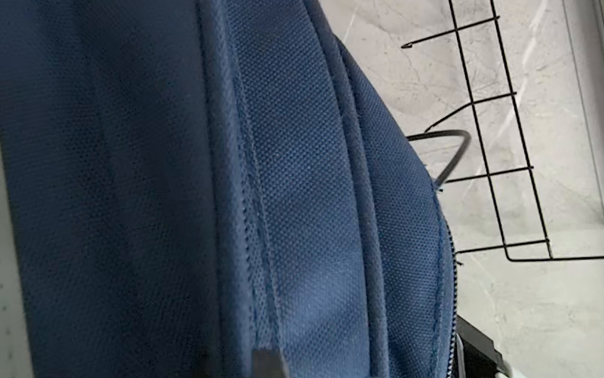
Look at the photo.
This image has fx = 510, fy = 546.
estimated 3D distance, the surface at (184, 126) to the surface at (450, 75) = 0.529 m
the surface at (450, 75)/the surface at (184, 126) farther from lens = The surface at (450, 75)
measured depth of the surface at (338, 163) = 0.121 m
